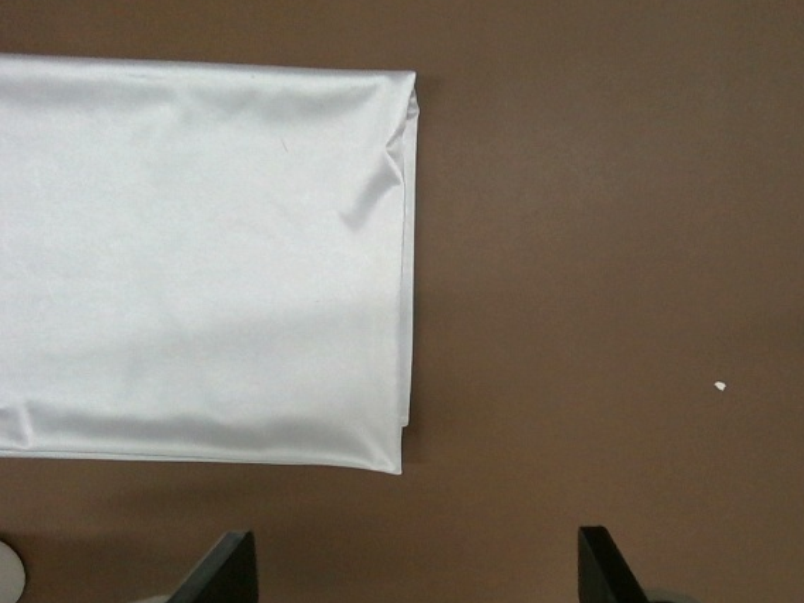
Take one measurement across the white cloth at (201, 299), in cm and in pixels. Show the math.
True span ≈ 34.7 cm
Opposite edges: (195, 459), (211, 66)
Span in pixels = √((211 − 195)² + (459 − 66)²) = 393 px
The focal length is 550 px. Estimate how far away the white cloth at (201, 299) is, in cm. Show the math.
Depth = focal length × true span / span in pixels = 550 × 34.7 / 393 = 48.6 cm
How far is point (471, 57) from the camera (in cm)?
45.9
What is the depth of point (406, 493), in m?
0.526
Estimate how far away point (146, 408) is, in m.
0.499
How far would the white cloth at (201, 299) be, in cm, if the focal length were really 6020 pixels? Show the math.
Depth = focal length × true span / span in pixels = 6020 × 34.7 / 393 = 531.5 cm
